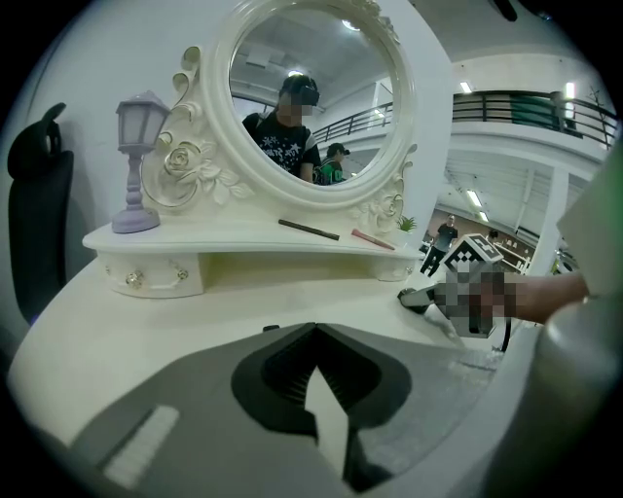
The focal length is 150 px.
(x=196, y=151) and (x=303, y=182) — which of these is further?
(x=303, y=182)

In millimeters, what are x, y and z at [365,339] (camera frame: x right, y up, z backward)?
(32, -54, -78)

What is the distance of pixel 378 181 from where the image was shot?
0.344 meters

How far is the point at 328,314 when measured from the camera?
220 millimetres

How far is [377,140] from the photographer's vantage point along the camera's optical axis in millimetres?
3121

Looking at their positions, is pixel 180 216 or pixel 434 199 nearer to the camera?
pixel 180 216

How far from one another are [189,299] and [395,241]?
479 mm

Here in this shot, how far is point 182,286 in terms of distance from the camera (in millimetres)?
162

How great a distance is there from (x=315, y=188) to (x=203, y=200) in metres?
0.218

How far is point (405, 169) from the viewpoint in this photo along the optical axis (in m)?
0.374

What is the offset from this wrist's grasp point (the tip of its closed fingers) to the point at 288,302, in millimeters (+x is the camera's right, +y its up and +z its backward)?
(-46, -29, -117)

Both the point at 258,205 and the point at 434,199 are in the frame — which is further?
the point at 434,199

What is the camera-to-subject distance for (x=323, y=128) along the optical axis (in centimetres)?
424.9

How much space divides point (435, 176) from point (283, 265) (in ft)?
2.372

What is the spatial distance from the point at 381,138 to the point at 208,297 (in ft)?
14.895

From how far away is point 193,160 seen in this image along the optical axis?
0.178m

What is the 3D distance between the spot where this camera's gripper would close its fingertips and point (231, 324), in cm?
12.7

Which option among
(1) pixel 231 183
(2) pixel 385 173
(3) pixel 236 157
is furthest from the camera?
(2) pixel 385 173

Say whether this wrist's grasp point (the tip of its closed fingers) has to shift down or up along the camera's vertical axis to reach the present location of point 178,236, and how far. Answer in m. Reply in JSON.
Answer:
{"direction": "up", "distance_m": 0.071}

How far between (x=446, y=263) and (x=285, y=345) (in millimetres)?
270

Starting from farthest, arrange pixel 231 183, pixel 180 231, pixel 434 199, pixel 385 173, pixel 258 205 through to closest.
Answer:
pixel 434 199
pixel 385 173
pixel 258 205
pixel 231 183
pixel 180 231

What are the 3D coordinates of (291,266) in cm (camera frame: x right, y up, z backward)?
(-4.8, -3.4, -33.3)

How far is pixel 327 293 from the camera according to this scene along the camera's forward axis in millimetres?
272

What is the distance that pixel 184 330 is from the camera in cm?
12.8

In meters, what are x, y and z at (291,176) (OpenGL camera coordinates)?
(-0.040, 0.144, -0.263)

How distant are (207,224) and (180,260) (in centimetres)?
8.9

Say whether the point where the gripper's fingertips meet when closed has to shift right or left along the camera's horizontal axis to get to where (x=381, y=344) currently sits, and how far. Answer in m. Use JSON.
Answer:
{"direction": "right", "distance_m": 0.031}
